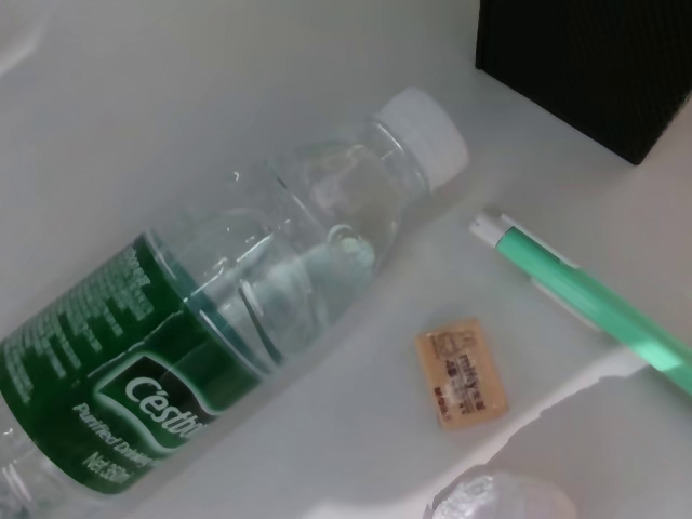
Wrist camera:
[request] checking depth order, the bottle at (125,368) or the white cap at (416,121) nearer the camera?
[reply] bottle
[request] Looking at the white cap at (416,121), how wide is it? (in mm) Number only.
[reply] 17
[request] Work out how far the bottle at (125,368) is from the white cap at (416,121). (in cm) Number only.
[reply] 11.6
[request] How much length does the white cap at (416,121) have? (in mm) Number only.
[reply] 33
